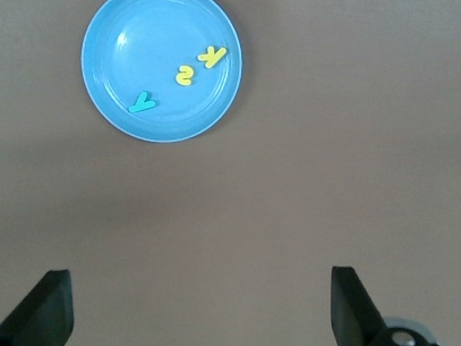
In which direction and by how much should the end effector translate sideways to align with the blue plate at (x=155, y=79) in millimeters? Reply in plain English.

The horizontal offset in the image from the tool tip to the blue plate at (x=155, y=79) is 87 millimeters to the left.

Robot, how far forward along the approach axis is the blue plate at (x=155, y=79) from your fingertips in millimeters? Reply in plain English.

The gripper's remaining advance to be level with the blue plate at (x=155, y=79) is 406 millimeters.

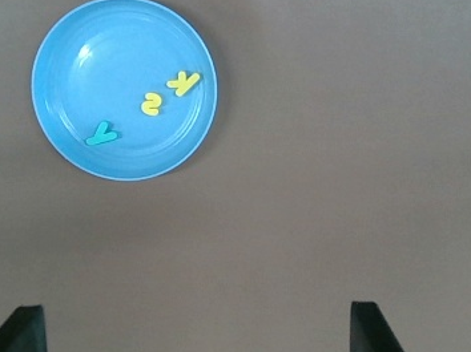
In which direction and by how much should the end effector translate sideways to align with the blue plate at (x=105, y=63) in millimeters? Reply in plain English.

The horizontal offset in the image from the tool tip to the blue plate at (x=105, y=63) is 129 millimeters to the left.

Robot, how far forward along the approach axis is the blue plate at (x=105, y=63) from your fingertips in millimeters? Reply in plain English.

The gripper's remaining advance to be level with the blue plate at (x=105, y=63) is 408 millimeters.

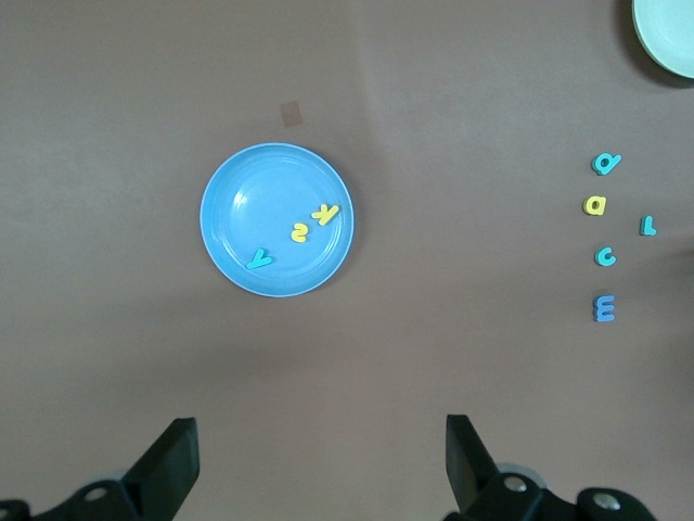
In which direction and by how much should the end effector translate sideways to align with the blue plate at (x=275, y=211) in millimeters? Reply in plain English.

The horizontal offset in the image from the tool tip to the blue plate at (x=275, y=211) is 89 millimeters to the left.

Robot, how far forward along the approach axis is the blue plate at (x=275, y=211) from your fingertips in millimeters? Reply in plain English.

The gripper's remaining advance to be level with the blue plate at (x=275, y=211) is 403 millimeters.

